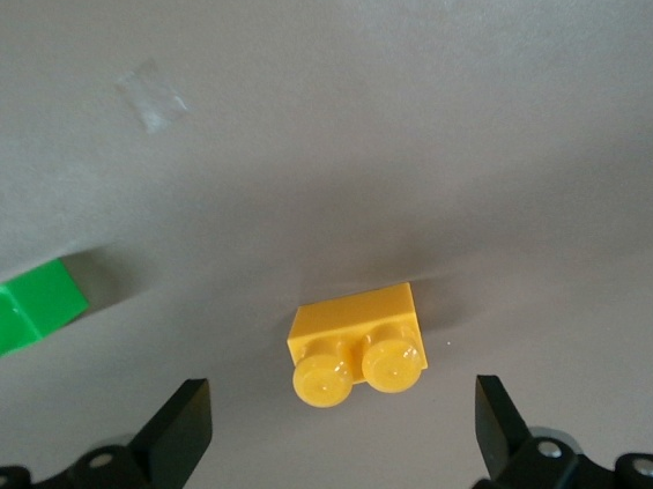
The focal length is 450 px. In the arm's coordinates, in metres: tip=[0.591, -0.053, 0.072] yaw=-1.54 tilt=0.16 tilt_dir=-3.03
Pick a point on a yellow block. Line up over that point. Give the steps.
Yellow block: pixel (361, 338)
Where the gripper would land: (350, 319)
Offset right in the picture ≈ 0.005 m
Offset up in the picture ≈ -0.007 m
Picture right, in the arm's axes = (cos(yaw), sin(yaw)) = (cos(-1.54), sin(-1.54)) = (0.031, -1.000)
Picture up, in the arm's axes = (-sin(yaw), cos(yaw)) = (1.000, 0.031)
Move = offset right × picture right + offset up × picture up = 0.005 × (0.031, -1.000) + (-0.007) × (1.000, 0.031) = (-0.007, -0.005) m
Goal = tip + move = (0.591, -0.053) + (-0.007, -0.005) = (0.584, -0.058) m
Distance to move = √((-0.007)² + (-0.005)²) = 0.009 m
Lined up already (within 0.02 m)? 0.009 < 0.02, so yes
